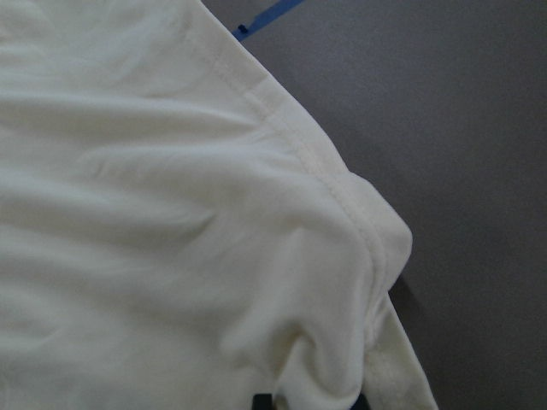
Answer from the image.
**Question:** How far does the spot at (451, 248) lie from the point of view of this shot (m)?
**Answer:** Looks like 0.165m.

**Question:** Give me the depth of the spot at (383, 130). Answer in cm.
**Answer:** The depth is 19.1cm.

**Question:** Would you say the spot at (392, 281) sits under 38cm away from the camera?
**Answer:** yes

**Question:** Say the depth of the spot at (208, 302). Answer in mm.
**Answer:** Depth: 167mm.

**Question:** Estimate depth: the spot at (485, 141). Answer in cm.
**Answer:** 17.5cm, roughly.

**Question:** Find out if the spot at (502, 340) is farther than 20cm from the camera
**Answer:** no

